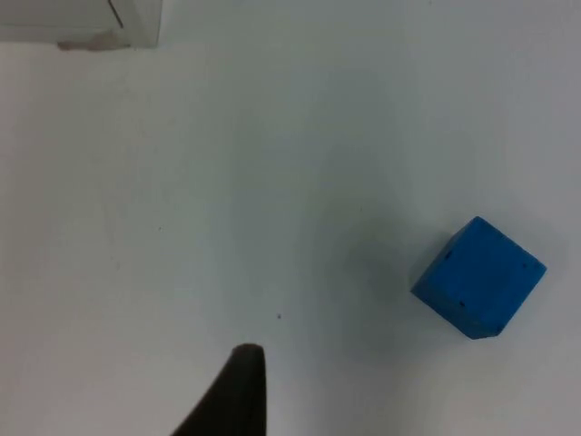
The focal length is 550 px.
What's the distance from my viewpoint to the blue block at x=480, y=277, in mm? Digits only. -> 308
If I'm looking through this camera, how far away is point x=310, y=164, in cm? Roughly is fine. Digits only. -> 38
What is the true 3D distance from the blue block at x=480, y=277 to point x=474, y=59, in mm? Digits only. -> 176
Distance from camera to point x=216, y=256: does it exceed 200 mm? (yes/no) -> Yes.
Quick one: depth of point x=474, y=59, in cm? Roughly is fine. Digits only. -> 40
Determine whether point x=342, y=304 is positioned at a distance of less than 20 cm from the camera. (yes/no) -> No.
